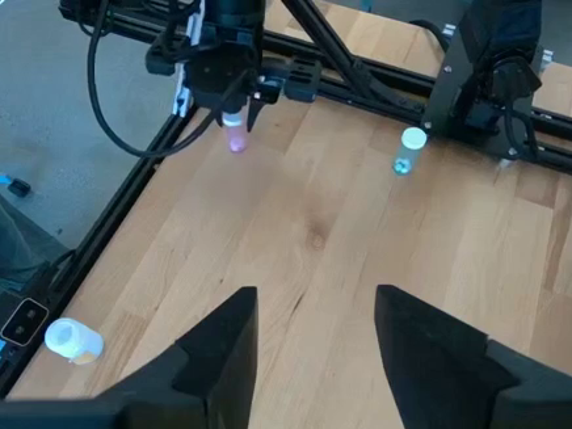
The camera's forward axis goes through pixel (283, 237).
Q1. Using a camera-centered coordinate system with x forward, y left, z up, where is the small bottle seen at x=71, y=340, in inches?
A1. (15.6, 7.9, -4.0)

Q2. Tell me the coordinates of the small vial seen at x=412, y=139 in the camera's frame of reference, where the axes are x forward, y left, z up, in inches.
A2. (19.0, -5.8, 4.1)

